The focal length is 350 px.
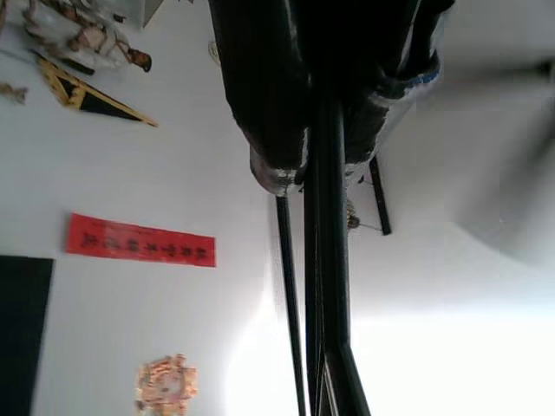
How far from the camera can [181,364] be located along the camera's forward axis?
1.005m

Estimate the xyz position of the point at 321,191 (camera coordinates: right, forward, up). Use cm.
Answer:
(0.8, 6.4, 0.4)

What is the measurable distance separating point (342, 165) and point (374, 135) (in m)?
0.011

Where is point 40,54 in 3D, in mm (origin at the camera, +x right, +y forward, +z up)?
(-717, 1035, 473)

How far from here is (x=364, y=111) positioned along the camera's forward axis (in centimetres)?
6.2

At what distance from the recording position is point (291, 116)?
0.210ft

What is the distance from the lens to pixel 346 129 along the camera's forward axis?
0.067 metres

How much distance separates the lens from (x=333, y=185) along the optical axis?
0.063 metres

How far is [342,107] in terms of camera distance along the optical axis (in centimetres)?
6.3

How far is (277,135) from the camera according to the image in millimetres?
68

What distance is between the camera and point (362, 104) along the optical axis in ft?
0.199

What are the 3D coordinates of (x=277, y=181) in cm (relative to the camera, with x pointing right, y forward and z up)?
(-0.1, 8.4, 0.7)

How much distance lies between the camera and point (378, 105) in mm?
61
